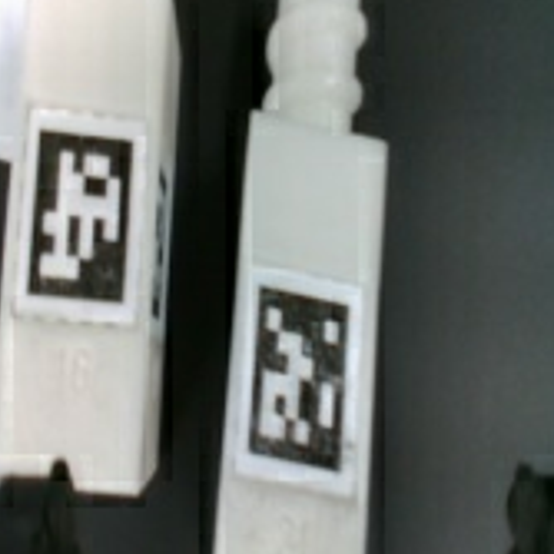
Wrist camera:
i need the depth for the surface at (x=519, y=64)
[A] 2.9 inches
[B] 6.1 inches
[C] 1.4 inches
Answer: [B] 6.1 inches
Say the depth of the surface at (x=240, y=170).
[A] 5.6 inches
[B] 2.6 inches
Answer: [A] 5.6 inches
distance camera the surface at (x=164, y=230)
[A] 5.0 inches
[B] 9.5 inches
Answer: [A] 5.0 inches
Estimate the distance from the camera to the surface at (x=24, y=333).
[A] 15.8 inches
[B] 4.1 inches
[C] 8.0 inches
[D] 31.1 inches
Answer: [B] 4.1 inches
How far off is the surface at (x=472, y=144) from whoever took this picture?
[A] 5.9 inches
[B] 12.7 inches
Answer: [A] 5.9 inches
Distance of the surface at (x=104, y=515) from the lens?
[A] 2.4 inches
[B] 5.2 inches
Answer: [B] 5.2 inches
